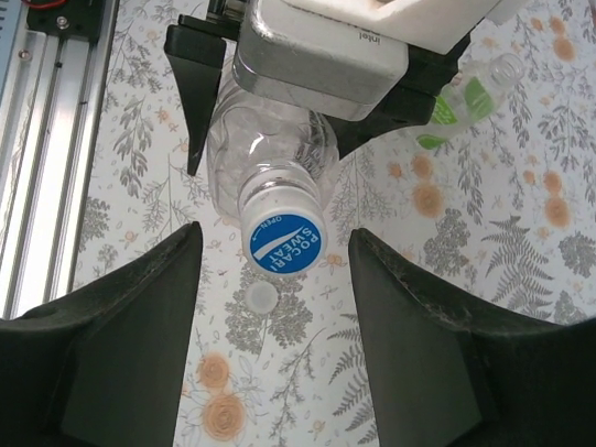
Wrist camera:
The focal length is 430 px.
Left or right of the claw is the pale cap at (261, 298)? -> left
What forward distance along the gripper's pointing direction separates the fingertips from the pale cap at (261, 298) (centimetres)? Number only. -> 11.1
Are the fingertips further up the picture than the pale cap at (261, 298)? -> yes
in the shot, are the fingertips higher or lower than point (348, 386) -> higher
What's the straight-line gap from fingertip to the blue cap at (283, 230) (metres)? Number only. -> 0.006
